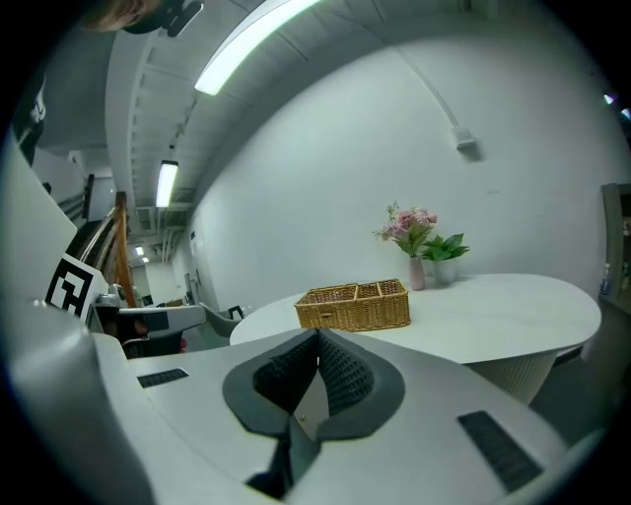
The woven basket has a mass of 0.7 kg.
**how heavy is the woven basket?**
0.7 kg

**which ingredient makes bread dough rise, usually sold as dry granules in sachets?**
yeast

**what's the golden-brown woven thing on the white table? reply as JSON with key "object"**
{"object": "wicker basket"}

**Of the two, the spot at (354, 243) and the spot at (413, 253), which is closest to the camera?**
The spot at (413, 253).

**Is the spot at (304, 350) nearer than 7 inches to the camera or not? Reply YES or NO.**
YES.

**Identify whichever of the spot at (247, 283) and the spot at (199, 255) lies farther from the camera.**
The spot at (199, 255).

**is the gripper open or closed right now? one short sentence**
The gripper looks closed, with its finger tips meeting.

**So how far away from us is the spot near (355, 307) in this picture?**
14.6 inches.

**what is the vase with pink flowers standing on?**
the white table

